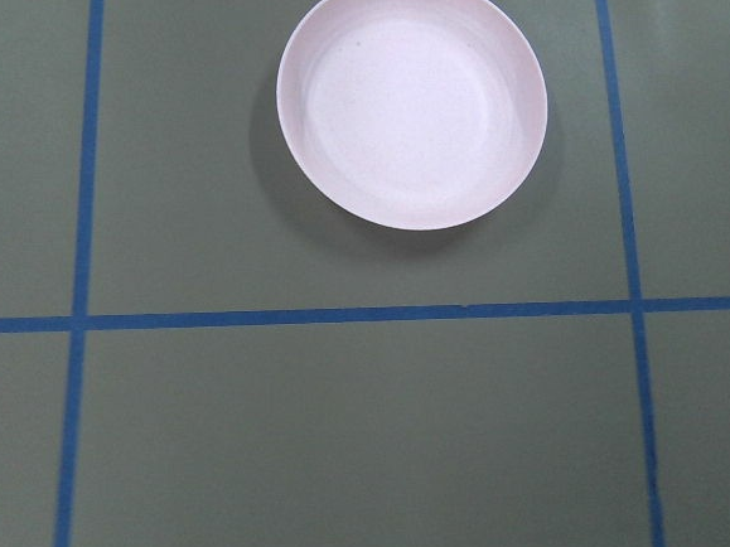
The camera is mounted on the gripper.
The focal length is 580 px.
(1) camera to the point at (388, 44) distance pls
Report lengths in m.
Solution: approximately 0.444 m
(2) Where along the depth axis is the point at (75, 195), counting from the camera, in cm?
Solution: approximately 40.3 cm
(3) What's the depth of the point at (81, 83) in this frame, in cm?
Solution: approximately 41.6 cm
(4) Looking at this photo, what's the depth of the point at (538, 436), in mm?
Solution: approximately 419 mm
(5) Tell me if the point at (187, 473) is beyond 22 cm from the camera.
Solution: yes
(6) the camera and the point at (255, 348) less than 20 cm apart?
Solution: no
